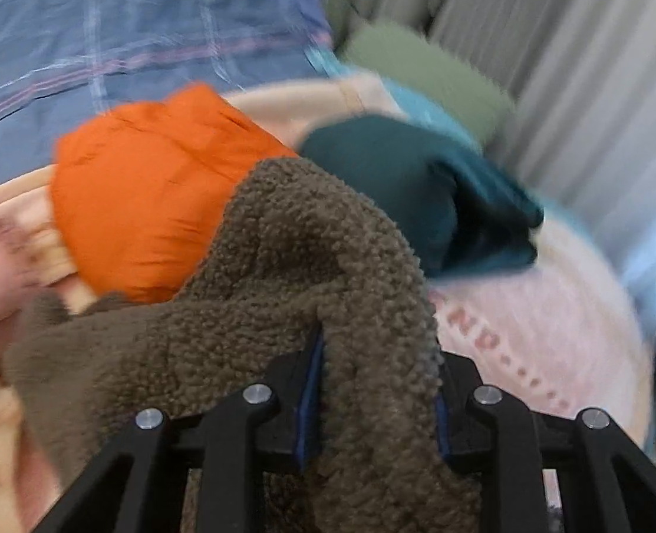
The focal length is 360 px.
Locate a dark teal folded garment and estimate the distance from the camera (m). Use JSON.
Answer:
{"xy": [418, 190], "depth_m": 0.327}

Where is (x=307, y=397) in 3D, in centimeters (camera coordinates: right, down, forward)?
(-0.5, 3.1, 8.2)

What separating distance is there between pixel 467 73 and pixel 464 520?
1000 millimetres

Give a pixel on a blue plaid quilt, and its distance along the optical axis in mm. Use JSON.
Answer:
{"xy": [94, 25], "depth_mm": 558}

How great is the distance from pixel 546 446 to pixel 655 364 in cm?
63.4

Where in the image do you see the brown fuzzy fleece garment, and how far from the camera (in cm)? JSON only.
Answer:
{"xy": [312, 284], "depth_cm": 12.0}

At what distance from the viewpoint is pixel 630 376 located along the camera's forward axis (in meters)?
0.351

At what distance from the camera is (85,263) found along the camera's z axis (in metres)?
0.302

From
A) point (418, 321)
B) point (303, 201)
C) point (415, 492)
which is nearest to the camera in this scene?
point (415, 492)

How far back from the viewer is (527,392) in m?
0.313

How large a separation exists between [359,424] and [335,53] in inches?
47.67

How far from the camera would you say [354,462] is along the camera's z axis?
0.262ft

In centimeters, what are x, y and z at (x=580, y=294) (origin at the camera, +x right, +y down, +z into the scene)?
(34.8, 4.7, 41.5)

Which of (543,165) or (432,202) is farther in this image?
(543,165)

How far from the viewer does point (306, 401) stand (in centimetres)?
8.1

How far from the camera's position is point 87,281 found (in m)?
0.301

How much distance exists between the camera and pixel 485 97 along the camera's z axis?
783mm

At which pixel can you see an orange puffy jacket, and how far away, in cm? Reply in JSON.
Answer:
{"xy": [147, 190], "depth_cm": 30.4}

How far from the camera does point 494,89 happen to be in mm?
782

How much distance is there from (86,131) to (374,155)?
0.377 metres

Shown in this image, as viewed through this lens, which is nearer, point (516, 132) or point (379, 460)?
point (379, 460)
